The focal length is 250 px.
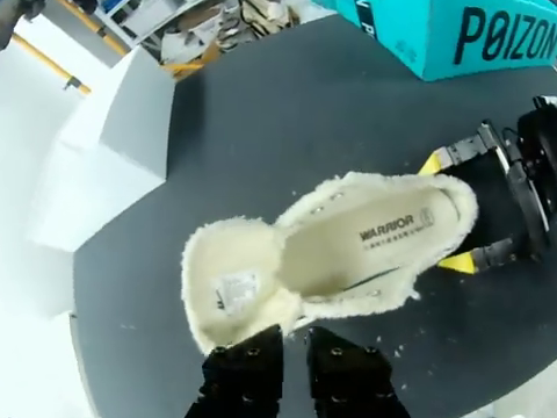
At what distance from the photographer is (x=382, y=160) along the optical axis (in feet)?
0.83

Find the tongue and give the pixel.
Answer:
[226,290]

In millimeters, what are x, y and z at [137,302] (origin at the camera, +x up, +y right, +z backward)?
(-136, -222, -315)

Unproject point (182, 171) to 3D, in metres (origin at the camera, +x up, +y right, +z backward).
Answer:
(0.061, -0.148, -0.359)

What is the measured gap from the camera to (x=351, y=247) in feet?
0.69

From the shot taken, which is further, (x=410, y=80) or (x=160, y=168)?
(x=160, y=168)

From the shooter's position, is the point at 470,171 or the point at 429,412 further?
the point at 470,171

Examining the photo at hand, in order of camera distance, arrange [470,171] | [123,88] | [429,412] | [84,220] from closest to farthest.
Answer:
[429,412]
[470,171]
[123,88]
[84,220]

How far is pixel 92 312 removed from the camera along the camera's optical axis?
359 millimetres

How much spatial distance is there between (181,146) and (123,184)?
11.3cm

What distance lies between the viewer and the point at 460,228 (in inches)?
6.59

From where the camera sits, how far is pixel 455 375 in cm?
14.9

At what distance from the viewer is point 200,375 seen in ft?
0.80

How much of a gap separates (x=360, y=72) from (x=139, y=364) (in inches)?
21.67

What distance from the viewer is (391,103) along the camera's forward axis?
0.890ft

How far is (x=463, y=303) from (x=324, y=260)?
148 millimetres

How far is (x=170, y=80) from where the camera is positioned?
0.46 m

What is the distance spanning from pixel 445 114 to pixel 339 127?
140 millimetres
